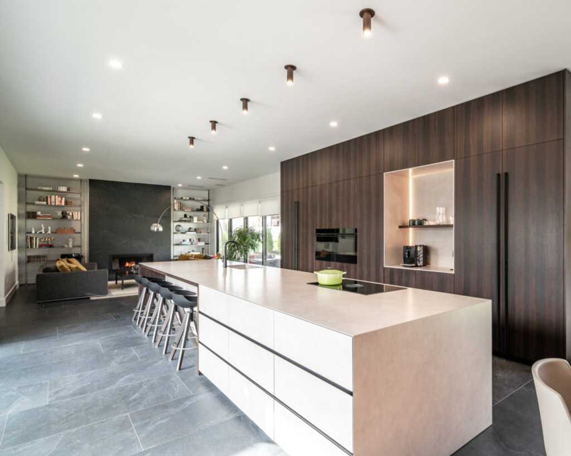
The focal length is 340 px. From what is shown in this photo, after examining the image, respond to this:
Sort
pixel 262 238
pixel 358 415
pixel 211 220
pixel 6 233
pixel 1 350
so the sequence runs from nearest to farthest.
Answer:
pixel 358 415
pixel 1 350
pixel 6 233
pixel 262 238
pixel 211 220

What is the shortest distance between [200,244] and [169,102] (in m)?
7.75

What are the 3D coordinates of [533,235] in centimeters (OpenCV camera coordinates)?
(239, 7, 326)

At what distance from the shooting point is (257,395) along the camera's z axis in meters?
2.20

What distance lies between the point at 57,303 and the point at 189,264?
3183mm

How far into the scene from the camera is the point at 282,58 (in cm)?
293

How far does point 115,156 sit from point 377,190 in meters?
4.97

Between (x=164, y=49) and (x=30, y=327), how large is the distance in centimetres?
423

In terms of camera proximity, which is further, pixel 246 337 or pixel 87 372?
pixel 87 372

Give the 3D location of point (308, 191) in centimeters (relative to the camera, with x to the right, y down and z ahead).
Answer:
(42, -68, 621)

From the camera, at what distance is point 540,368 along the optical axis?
124cm

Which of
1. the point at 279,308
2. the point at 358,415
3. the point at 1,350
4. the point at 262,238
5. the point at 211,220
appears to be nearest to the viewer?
the point at 358,415

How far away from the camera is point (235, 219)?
10.3m

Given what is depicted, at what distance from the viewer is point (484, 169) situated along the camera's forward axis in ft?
12.0

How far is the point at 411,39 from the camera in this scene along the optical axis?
264cm

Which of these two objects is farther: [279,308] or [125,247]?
[125,247]

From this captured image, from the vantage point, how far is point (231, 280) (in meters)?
3.21

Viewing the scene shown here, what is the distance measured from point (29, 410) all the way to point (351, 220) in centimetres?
430

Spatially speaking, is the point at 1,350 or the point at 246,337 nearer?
the point at 246,337

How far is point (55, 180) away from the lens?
908 cm

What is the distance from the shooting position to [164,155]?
21.2 feet

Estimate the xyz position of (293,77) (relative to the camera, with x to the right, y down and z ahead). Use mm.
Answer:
(78, -1454, 3258)

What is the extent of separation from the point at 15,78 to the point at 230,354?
3.31m
